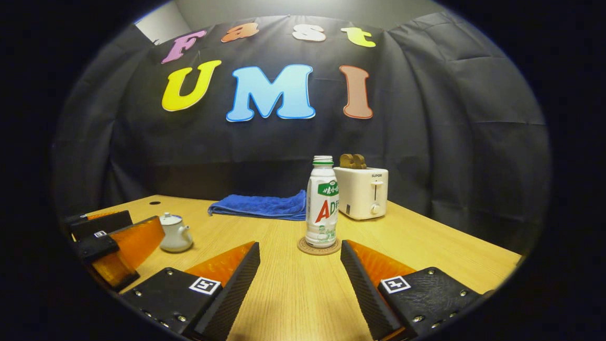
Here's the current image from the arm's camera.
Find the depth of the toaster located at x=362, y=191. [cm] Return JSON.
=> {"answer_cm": 39.9}
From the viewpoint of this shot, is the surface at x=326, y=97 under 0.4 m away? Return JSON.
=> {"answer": false}
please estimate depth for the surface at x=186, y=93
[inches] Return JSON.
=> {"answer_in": 19.8}
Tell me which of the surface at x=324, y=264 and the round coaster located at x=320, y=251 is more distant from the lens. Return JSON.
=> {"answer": "round coaster located at x=320, y=251"}
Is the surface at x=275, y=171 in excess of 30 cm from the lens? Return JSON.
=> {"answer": true}
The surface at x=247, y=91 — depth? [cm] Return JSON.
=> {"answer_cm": 52.5}
